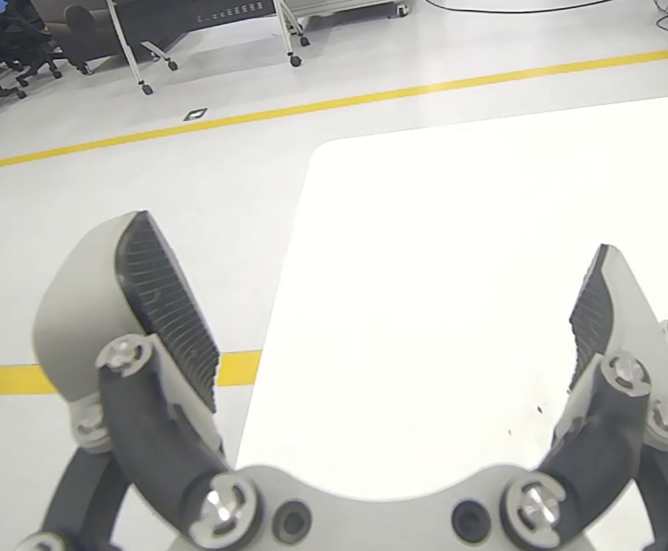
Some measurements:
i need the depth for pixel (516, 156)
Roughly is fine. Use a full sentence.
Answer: Pixel (516, 156) is at a depth of 43 centimetres.
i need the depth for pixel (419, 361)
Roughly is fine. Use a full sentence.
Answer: Pixel (419, 361) is at a depth of 32 centimetres.
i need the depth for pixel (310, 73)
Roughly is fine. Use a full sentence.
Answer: Pixel (310, 73) is at a depth of 240 centimetres.
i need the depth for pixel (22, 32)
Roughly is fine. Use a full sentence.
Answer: Pixel (22, 32) is at a depth of 342 centimetres.
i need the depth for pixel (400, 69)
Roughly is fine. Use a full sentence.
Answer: Pixel (400, 69) is at a depth of 218 centimetres.
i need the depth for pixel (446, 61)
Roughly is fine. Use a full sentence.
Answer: Pixel (446, 61) is at a depth of 212 centimetres.
